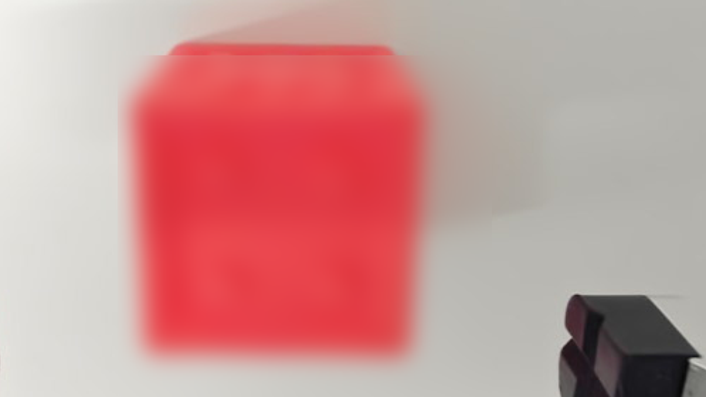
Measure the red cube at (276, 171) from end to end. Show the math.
Physical span: about 7.1 cm
Endpoints: (275, 348), (278, 45)
Span in pixels = sqrt((278 - 275)^2 + (348 - 45)^2) = 303 px
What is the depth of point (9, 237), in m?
0.192
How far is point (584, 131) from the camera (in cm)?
18.3
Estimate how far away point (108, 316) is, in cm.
19.9
